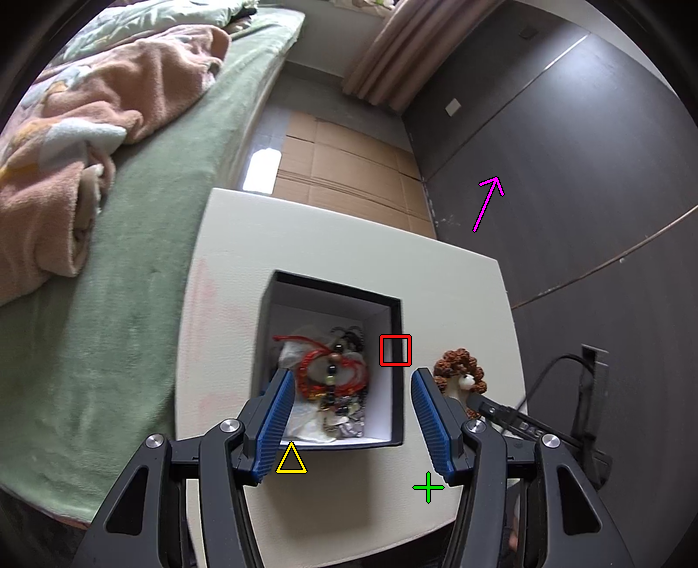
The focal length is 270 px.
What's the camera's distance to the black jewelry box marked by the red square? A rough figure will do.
0.21 m

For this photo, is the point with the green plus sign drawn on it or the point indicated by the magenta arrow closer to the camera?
The point with the green plus sign drawn on it

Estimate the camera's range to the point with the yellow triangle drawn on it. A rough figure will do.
0.19 m

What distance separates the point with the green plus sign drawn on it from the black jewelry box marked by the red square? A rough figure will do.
0.16 m

